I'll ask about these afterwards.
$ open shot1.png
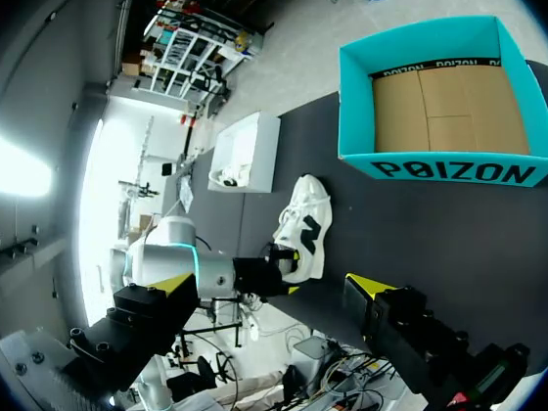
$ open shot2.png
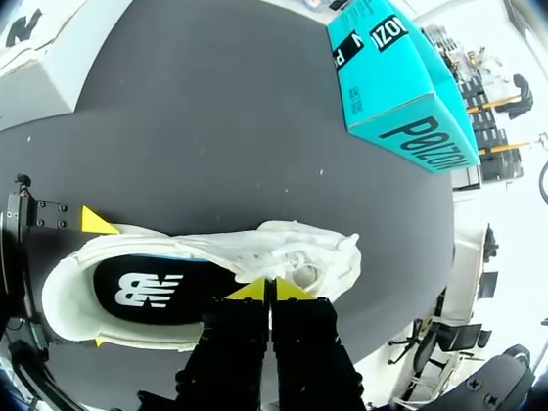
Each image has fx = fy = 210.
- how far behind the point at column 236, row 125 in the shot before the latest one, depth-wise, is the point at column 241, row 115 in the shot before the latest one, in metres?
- 2.01 meters.
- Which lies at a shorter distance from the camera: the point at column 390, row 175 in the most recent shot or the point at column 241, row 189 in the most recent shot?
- The point at column 241, row 189 in the most recent shot.
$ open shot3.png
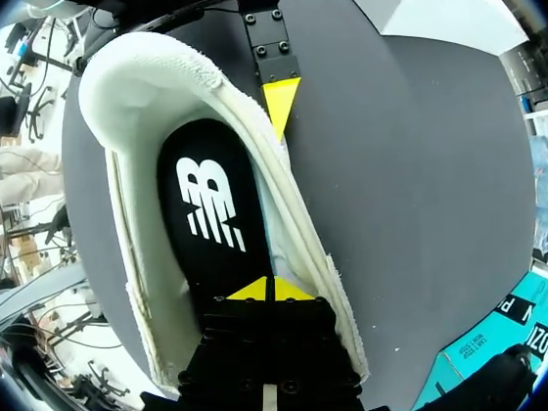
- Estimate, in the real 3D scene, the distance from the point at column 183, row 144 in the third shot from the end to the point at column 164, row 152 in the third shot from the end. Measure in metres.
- 0.54 meters.
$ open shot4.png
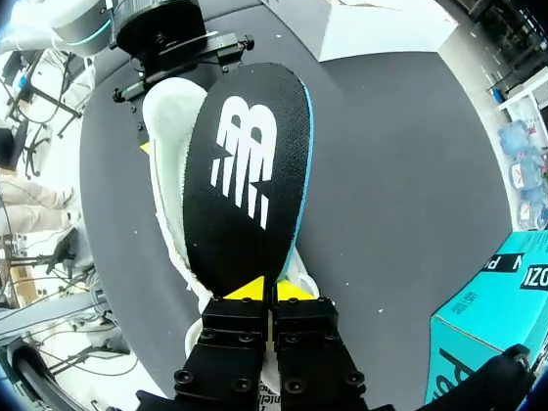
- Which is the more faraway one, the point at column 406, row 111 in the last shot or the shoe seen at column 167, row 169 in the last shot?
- The point at column 406, row 111 in the last shot.
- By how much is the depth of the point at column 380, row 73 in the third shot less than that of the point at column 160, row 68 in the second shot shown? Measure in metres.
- 0.05 meters.
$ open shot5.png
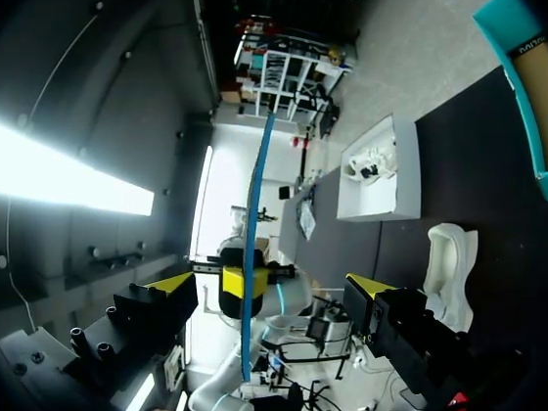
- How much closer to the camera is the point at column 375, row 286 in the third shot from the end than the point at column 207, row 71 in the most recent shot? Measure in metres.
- 3.61 meters.
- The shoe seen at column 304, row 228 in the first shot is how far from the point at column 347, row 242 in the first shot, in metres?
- 0.11 meters.
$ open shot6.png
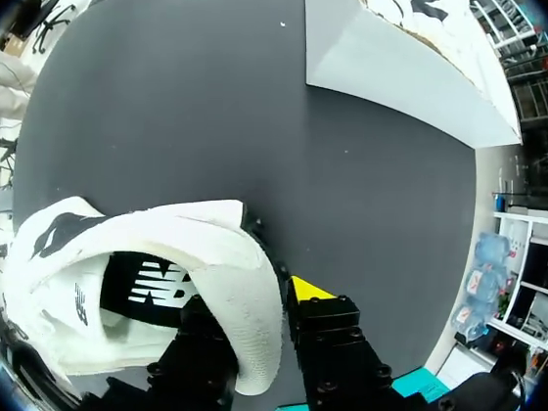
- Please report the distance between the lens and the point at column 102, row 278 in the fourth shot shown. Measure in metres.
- 0.21 meters.
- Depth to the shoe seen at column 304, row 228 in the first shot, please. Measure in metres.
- 0.50 meters.
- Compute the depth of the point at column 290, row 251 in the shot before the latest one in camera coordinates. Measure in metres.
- 2.12 meters.
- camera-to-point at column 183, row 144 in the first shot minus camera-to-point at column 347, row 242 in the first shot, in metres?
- 4.32 meters.
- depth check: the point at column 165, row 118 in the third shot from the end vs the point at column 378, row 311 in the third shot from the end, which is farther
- The point at column 378, row 311 in the third shot from the end.
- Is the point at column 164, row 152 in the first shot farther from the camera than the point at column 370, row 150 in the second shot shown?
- Yep.
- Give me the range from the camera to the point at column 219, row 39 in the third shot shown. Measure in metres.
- 0.14 meters.
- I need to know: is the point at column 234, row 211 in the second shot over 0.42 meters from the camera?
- Nope.
